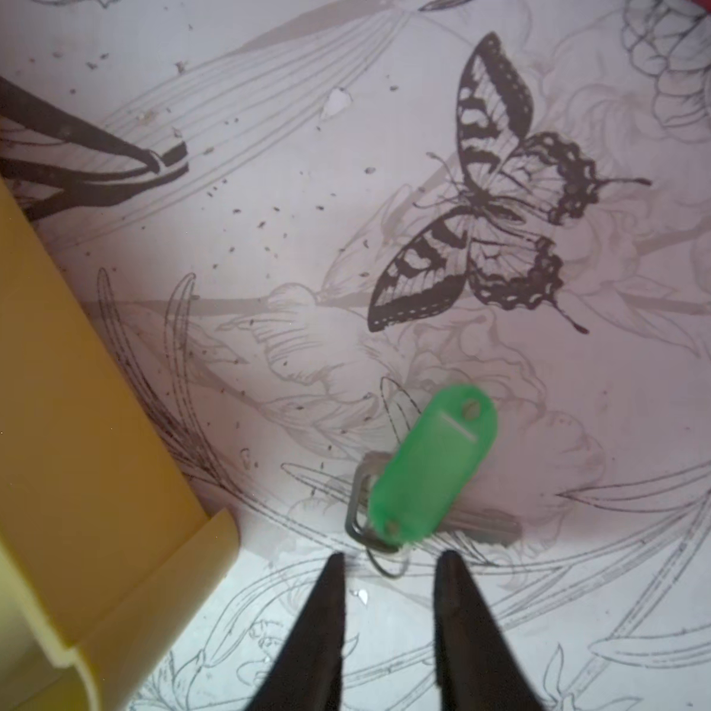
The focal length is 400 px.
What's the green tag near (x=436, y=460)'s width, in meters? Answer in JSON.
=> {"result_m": 0.021}
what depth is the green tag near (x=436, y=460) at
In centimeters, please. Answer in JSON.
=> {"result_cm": 11.4}
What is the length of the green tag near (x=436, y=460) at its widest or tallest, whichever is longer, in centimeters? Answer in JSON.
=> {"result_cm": 5.0}
